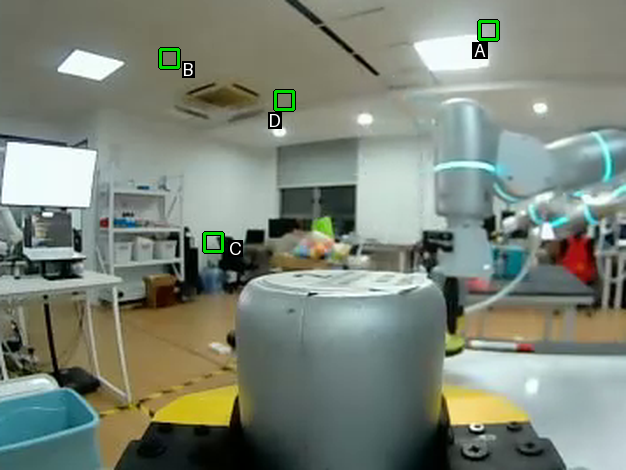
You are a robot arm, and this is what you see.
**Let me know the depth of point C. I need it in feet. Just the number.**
18.2

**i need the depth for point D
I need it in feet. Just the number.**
14.5

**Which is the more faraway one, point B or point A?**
point B

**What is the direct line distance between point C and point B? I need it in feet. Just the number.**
9.9

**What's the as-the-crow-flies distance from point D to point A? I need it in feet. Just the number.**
8.7

